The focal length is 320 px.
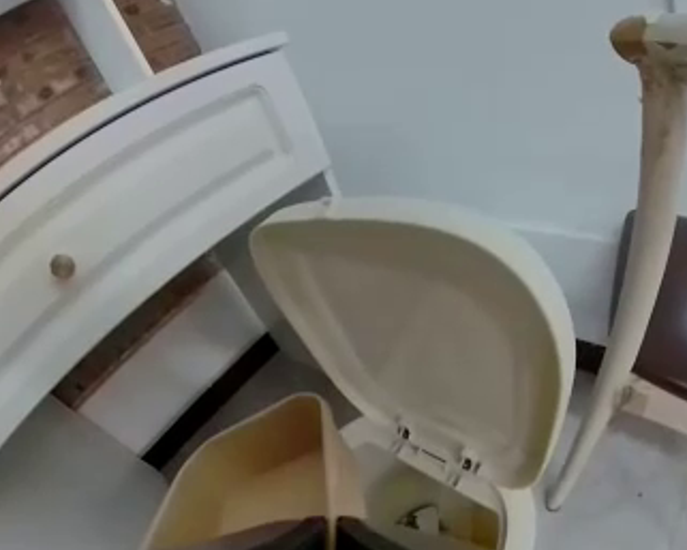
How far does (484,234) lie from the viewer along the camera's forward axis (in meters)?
0.094

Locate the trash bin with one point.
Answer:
[465,506]

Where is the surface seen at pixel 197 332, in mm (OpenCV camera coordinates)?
(-459, 168, 953)

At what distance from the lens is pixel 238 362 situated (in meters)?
1.047

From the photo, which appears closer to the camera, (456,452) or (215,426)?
(456,452)

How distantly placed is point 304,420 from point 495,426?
0.127 meters

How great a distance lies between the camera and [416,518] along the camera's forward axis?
0.417 metres

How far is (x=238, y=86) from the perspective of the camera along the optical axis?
313 mm

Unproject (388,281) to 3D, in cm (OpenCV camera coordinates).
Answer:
(2.1, 0.3, 15.2)

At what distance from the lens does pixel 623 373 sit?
0.240 metres

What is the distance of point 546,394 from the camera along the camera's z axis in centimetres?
12.1

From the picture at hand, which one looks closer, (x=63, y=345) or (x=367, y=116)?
(x=63, y=345)

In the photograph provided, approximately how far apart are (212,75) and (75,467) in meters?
0.763

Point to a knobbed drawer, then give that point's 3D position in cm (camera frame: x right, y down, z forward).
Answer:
[63, 268], at (-22.1, -1.7, 21.2)

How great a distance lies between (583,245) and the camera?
21.42 inches

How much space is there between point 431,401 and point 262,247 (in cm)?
15.9

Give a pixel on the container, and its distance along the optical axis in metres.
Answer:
(249, 478), 0.177 metres

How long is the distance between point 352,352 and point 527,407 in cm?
12.8

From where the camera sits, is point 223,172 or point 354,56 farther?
point 354,56

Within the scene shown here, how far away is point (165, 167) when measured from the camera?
0.907 ft
